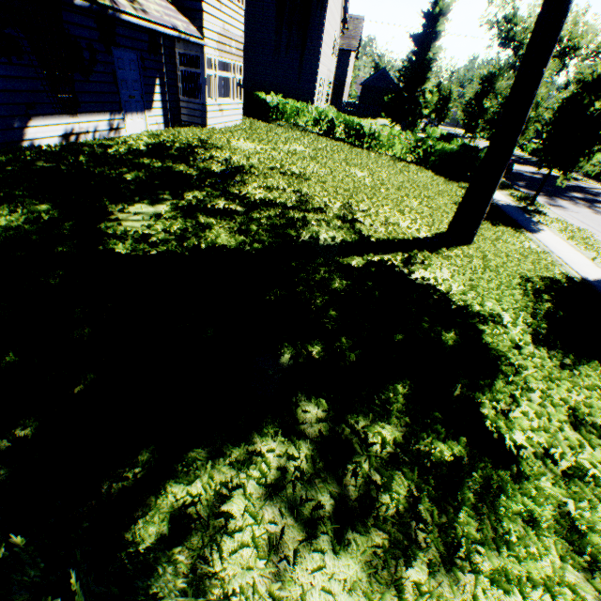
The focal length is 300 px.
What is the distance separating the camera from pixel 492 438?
10.8 ft

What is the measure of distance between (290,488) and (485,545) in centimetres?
164

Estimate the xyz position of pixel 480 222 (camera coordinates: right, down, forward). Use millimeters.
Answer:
(5176, -2257, 8648)

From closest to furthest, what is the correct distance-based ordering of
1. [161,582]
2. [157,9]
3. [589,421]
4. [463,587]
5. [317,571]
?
[161,582], [317,571], [463,587], [589,421], [157,9]

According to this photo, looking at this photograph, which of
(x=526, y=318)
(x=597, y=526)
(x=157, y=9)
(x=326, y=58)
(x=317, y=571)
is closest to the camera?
(x=317, y=571)

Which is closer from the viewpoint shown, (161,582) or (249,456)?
(161,582)

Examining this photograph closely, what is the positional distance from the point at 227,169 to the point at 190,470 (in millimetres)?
8441

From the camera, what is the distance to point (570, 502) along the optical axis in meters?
3.00

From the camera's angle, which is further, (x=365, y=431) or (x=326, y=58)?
(x=326, y=58)

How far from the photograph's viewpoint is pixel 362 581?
2.11 meters

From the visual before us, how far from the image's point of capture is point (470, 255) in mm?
8180

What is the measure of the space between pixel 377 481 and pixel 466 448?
112 cm

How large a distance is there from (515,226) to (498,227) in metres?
1.43

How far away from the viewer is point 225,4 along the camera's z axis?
11805 mm

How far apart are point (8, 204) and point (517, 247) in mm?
13020

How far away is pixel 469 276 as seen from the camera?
7.04 metres

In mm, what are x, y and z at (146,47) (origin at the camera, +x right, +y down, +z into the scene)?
(-5026, -8284, 9836)

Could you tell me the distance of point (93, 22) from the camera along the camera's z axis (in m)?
7.86

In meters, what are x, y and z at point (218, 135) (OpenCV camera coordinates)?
(-3.37, -6.75, 12.31)

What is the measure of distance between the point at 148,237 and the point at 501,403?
5.59 m

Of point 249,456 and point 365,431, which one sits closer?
point 249,456

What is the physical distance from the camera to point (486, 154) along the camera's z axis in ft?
25.9

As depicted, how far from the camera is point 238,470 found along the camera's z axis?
7.81 feet
